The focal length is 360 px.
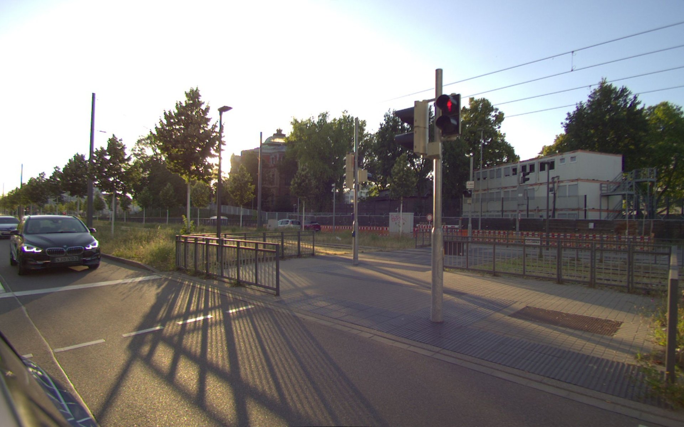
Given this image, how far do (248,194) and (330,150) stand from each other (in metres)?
30.9

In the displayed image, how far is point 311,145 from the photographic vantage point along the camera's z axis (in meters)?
63.9

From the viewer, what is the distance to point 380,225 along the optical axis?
43854 millimetres

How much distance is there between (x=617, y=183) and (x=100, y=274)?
43997 millimetres

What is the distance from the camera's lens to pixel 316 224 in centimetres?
4176

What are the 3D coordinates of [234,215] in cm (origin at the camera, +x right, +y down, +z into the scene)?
(-2230, 62, 7783)

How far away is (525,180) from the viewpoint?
4054 centimetres

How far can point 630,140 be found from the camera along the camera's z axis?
139 ft

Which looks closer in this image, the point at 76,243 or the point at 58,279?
the point at 58,279

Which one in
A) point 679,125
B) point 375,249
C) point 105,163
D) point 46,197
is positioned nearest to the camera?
point 375,249

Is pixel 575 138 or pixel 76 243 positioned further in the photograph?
pixel 575 138

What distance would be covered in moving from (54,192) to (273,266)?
1361 inches

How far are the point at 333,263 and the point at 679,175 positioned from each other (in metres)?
57.7

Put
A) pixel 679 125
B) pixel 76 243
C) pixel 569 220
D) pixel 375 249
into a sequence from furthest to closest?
pixel 679 125, pixel 569 220, pixel 375 249, pixel 76 243

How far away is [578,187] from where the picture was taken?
3448 cm

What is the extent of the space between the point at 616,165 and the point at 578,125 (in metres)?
11.3

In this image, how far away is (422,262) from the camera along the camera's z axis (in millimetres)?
12357

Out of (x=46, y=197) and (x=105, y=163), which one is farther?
(x=46, y=197)

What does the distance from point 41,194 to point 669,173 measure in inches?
3294

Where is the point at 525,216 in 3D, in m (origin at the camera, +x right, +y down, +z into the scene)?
(21.51, 0.42, 40.45)

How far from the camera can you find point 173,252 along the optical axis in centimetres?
1126

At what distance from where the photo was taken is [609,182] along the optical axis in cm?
3570

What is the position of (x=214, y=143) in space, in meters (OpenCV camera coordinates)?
(-4.35, -2.40, 12.71)
